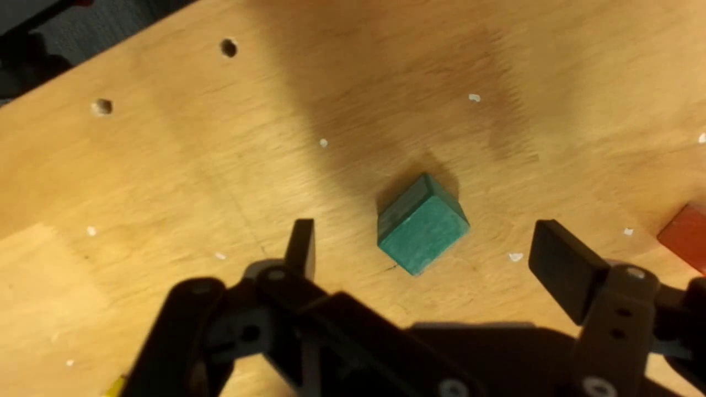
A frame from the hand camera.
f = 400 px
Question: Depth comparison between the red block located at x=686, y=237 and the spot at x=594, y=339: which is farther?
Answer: The red block located at x=686, y=237 is the farther one.

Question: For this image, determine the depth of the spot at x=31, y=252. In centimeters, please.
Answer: 26.7 centimeters.

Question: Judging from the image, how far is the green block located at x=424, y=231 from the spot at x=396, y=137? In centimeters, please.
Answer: Looks like 5.6 centimeters.

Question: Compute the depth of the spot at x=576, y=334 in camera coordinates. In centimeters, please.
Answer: Around 26.3 centimeters.

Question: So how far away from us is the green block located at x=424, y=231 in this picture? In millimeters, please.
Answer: Approximately 204 millimeters.

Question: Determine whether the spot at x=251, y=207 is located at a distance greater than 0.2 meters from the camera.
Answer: Yes.

